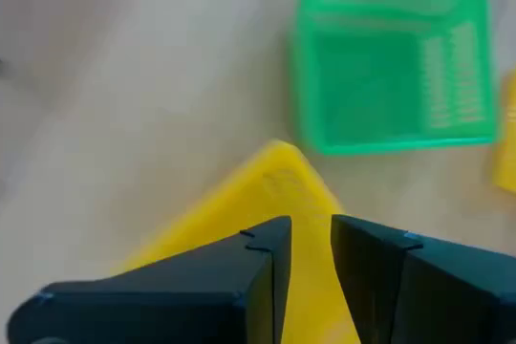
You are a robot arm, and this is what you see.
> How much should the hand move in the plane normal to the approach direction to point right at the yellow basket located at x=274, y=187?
The in-plane displacement from the gripper axis to the yellow basket located at x=274, y=187 amounts to 1.5 centimetres left and 3.3 centimetres down.
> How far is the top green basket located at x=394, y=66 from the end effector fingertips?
The top green basket located at x=394, y=66 is 23.0 centimetres away.
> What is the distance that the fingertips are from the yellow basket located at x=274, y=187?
About 12.3 centimetres from the yellow basket located at x=274, y=187.
